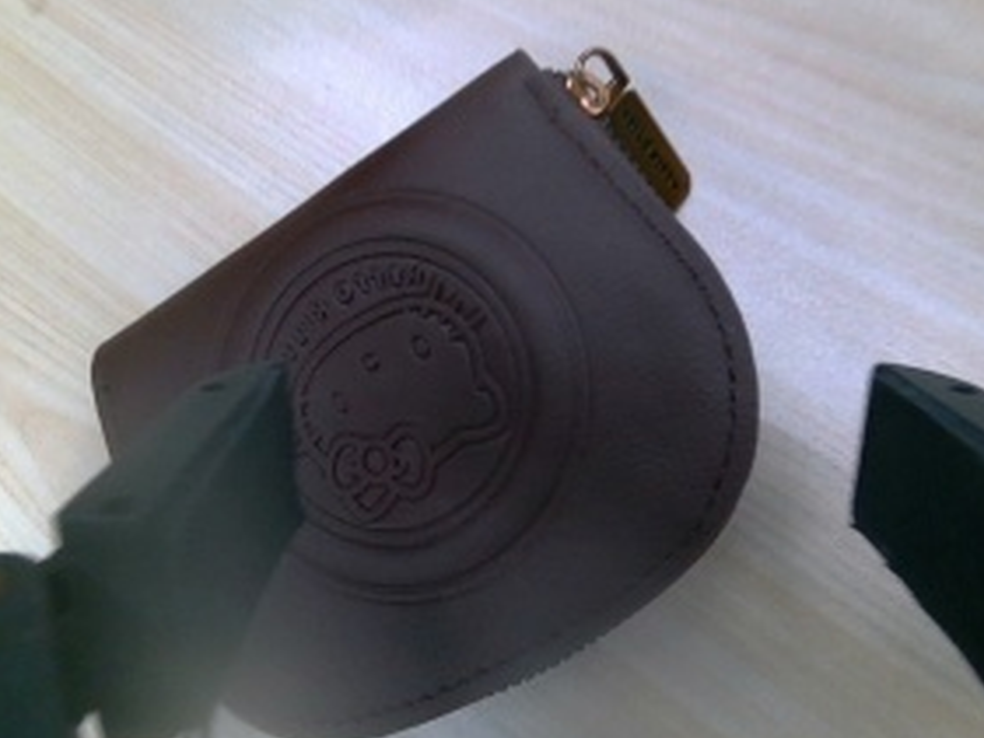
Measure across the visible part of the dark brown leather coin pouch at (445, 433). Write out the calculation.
Physical size ≈ 8.3 cm
Opposite edges: (297, 211), (585, 642)
Size in pixels = √((585 - 297)² + (642 - 211)²) = 518 px
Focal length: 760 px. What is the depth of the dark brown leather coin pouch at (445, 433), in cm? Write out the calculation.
Depth = focal length × physical size / size in pixels = 760 × 8.3 / 518 = 12.2 cm
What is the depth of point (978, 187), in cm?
13.5
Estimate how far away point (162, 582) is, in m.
0.065
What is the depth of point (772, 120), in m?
0.144
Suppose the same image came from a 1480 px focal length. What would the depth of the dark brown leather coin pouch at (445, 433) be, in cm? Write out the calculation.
Depth = focal length × physical size / size in pixels = 1480 × 8.3 / 518 = 23.7 cm
